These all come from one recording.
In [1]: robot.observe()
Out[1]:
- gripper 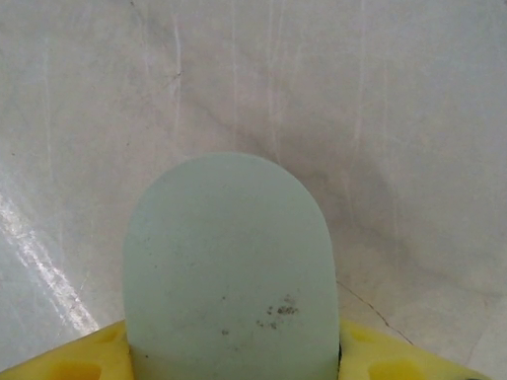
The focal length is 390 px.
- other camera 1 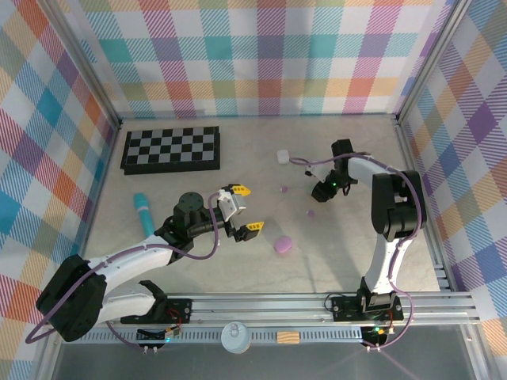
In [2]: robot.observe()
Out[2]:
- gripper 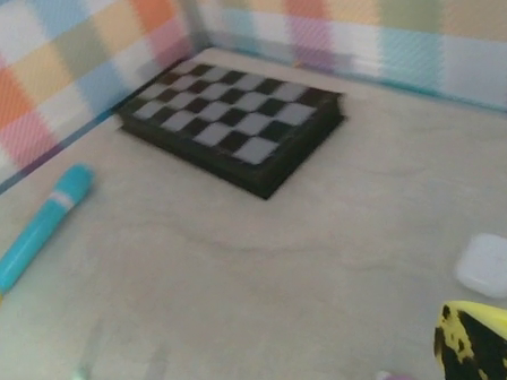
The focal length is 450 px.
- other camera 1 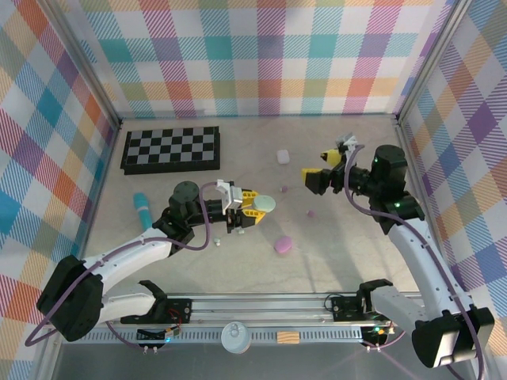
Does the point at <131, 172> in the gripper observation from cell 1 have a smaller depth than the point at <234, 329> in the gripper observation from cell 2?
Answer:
Yes.
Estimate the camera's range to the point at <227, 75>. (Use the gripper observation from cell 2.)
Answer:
28.4 inches.
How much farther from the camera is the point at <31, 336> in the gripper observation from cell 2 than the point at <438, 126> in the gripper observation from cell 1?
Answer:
15.8 inches.
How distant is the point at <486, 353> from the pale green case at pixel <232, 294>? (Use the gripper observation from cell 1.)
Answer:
2.7 inches.
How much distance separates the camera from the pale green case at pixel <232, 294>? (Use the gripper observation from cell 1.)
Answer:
2.7 inches.
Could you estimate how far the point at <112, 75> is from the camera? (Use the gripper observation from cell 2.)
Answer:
33.4 inches.
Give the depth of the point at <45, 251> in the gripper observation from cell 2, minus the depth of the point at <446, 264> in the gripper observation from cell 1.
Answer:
19.5 inches.
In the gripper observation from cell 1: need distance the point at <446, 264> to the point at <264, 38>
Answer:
2.8 inches.
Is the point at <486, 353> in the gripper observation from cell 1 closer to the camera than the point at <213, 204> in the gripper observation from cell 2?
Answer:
Yes.
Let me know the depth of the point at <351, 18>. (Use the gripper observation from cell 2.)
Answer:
25.8 inches.
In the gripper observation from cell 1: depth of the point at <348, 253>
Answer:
3.8 inches.
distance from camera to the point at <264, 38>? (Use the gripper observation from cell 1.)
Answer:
3.7 inches.
